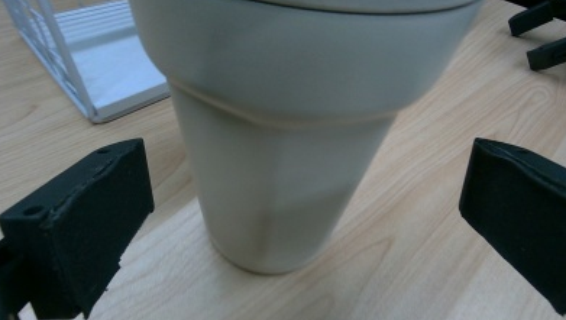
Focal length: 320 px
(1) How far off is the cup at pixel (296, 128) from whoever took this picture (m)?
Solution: 0.080
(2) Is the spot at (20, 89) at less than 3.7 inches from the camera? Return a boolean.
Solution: false
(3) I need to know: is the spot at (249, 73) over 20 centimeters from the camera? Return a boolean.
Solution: false
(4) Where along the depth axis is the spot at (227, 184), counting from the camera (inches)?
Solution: 4.2
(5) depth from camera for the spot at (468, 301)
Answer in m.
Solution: 0.162
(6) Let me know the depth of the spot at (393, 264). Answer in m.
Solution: 0.169
